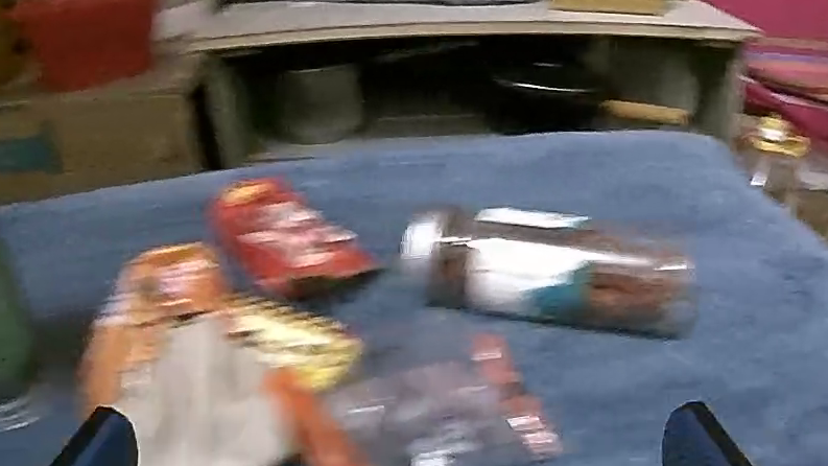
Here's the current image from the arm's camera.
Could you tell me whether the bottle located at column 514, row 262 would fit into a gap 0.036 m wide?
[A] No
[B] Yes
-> A
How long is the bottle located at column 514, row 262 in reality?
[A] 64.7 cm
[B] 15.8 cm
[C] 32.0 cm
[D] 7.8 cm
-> B
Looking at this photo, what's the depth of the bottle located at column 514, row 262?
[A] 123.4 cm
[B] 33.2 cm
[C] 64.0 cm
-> B
